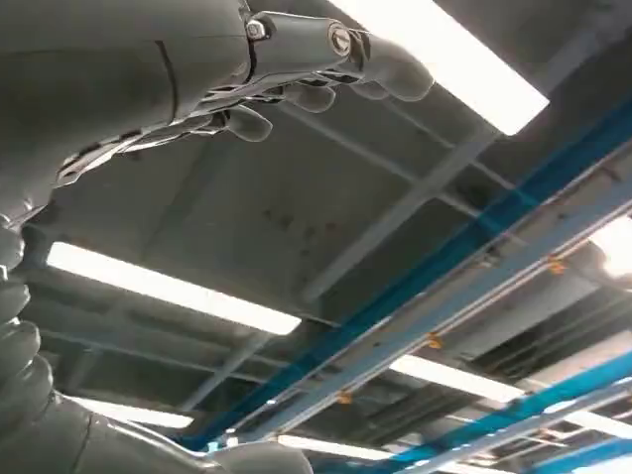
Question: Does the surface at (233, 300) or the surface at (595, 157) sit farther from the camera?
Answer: the surface at (233, 300)

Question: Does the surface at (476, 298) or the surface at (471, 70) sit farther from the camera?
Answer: the surface at (476, 298)

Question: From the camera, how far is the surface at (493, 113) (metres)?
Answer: about 1.72 m

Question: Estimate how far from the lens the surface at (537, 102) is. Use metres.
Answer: about 1.69 m

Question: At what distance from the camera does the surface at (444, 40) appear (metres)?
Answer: about 1.50 m

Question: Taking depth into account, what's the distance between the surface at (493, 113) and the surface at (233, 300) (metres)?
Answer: about 1.66 m

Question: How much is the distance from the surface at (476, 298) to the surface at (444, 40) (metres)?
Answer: about 1.63 m

